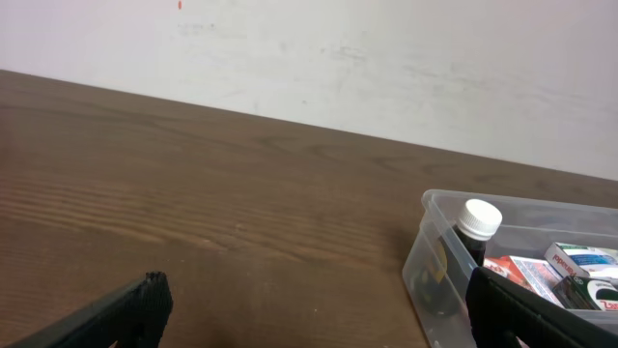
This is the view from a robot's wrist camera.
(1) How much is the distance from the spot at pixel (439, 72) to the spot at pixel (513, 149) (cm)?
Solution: 24.9 centimeters
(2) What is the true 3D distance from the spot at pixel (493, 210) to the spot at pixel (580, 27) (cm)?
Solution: 50.4 centimeters
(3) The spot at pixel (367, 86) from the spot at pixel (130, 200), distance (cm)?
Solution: 42.8 centimeters
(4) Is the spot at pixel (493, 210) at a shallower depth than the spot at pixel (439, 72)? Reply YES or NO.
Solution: YES
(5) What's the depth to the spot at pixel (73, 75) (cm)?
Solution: 56.9 centimeters
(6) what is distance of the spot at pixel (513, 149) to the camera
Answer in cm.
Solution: 65.5 centimeters
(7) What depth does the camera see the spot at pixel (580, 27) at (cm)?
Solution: 53.3 centimeters
